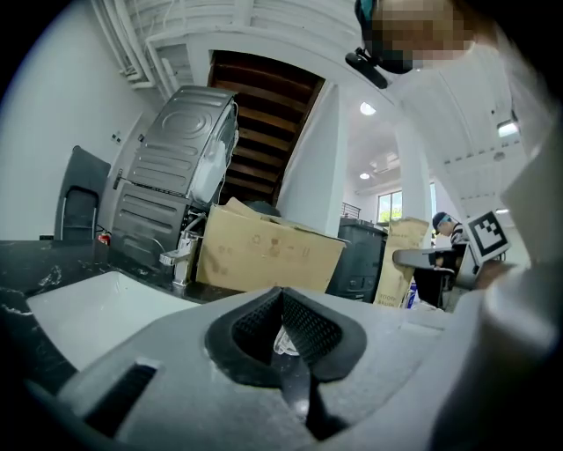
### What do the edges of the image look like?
The corners are dark and the view is curved, as with a fisheye lens.

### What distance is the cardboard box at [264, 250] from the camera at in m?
Roughly 0.44 m

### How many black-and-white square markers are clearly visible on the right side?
One

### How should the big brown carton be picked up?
Support it from underneath with both hands rather than pulling on its open flaps.

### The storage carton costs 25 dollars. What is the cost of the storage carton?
25 dollars

